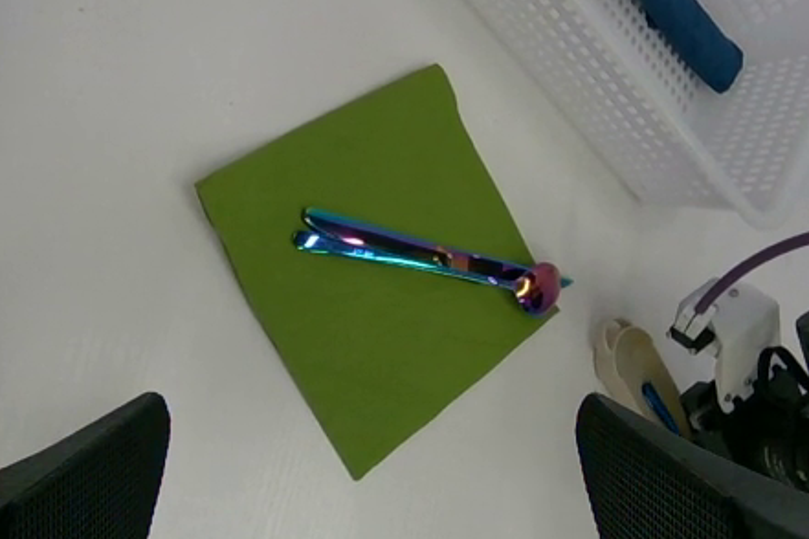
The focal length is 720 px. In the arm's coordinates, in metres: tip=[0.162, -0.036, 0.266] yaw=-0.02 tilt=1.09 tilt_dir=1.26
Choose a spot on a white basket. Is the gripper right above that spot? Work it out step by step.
White basket: pixel (622, 101)
Spot straight below the gripper: (131, 416)
Offset right in the picture ≈ 0.291 m
Offset up in the picture ≈ 0.209 m
Picture right, in the arm's axes = (cos(yaw), sin(yaw)) = (cos(-0.02), sin(-0.02)) = (1.000, -0.020)
Picture up, in the arm's axes = (-sin(yaw), cos(yaw)) = (0.020, 1.000)
Move = offset right × picture right + offset up × picture up = 0.291 × (1.000, -0.020) + 0.209 × (0.020, 1.000) = (0.295, 0.203) m
Goal = tip + move = (0.162, -0.036) + (0.295, 0.203) = (0.457, 0.167) m
Length of the move = √(0.295² + 0.203²) = 0.358 m
Lined up (within 0.02 m)? 0.358 ≥ 0.02, so no
